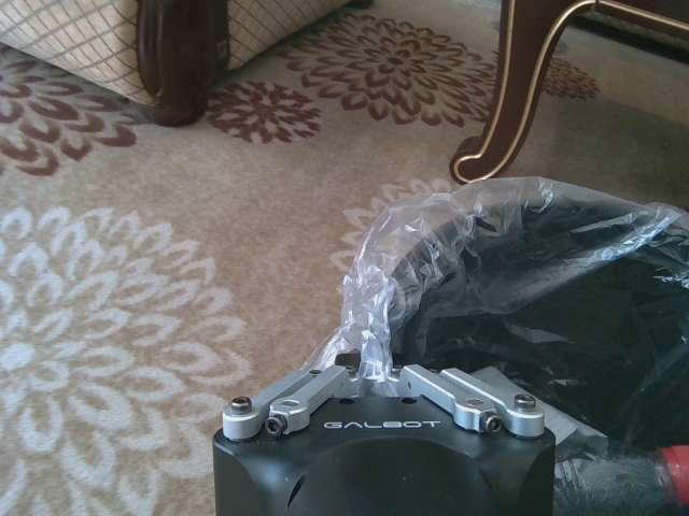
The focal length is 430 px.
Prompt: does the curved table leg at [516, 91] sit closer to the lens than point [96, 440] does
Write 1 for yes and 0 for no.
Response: 0

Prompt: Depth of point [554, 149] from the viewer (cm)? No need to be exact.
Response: about 90 cm

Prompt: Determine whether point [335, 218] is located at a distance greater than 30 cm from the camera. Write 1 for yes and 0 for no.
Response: 1

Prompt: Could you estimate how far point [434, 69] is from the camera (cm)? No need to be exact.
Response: about 106 cm

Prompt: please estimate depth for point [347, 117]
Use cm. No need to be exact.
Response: about 84 cm

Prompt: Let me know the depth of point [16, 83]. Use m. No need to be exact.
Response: about 0.72 m

